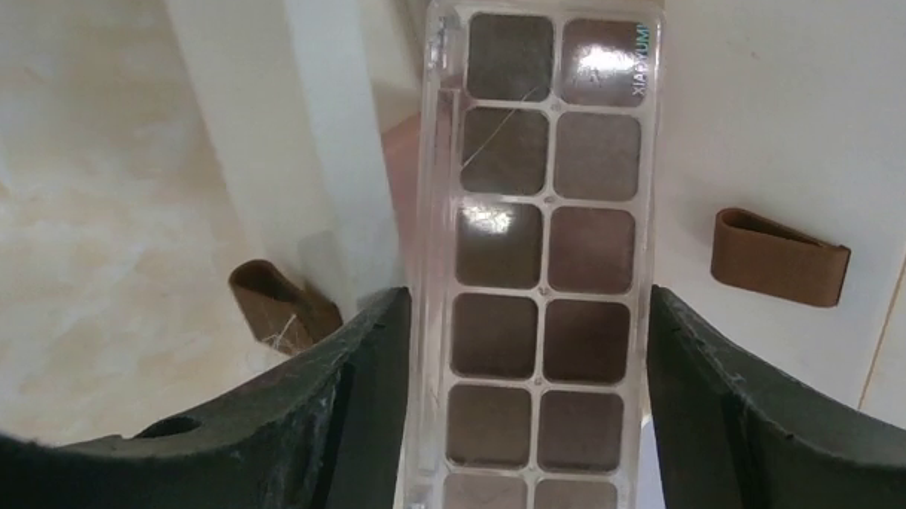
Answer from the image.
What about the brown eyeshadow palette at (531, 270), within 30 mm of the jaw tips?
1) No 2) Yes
2)
